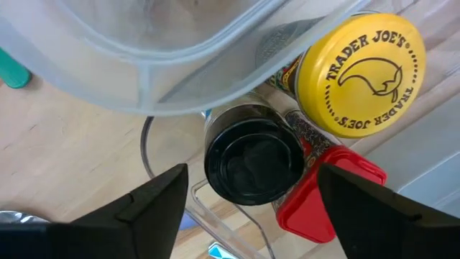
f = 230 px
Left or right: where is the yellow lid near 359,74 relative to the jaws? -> right
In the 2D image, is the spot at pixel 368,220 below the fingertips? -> yes
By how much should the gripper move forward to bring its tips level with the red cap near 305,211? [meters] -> 0.030 m
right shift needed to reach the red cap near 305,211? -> yes
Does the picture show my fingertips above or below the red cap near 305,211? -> above
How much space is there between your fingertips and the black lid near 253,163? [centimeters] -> 0.7 cm
